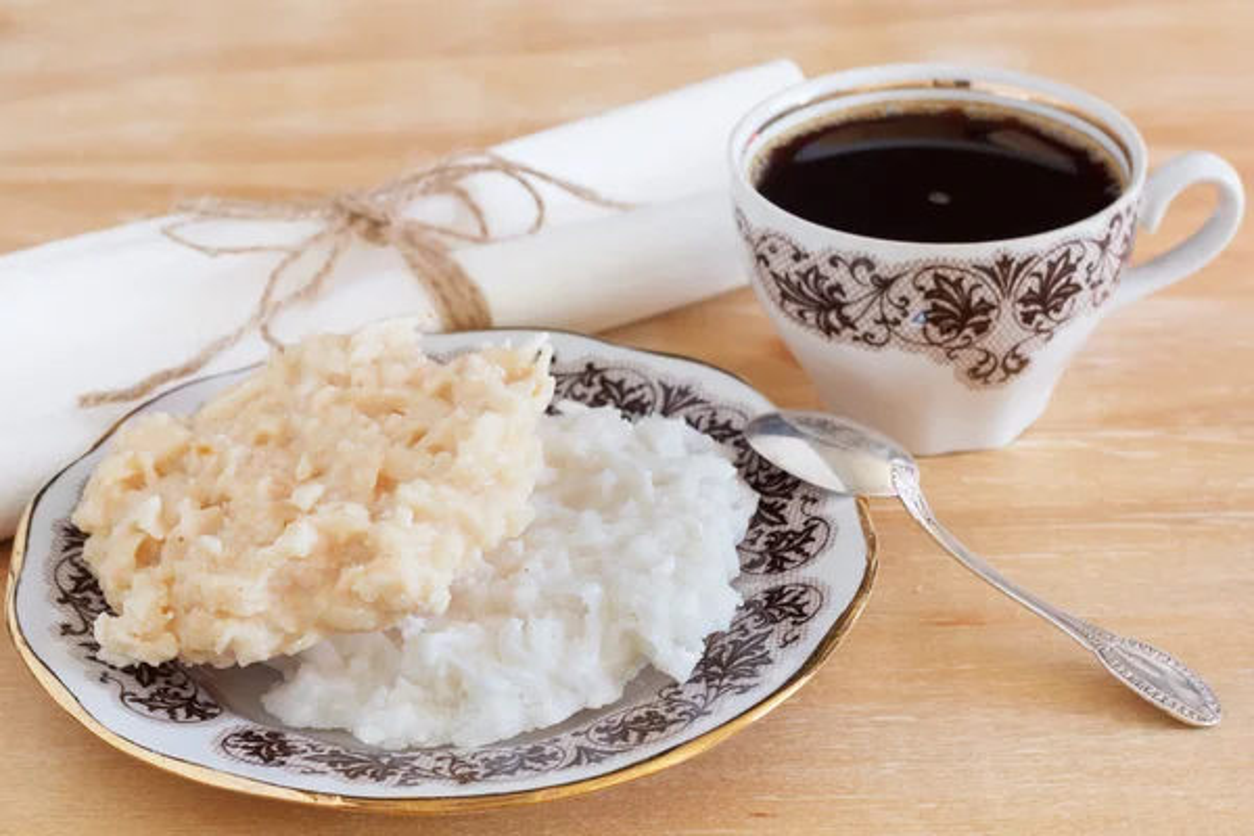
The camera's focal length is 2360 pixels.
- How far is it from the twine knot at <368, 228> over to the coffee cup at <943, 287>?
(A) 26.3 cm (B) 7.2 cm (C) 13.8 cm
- C
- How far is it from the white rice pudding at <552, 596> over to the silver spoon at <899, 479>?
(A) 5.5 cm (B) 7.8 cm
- B
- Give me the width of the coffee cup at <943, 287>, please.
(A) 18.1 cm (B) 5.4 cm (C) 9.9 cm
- C
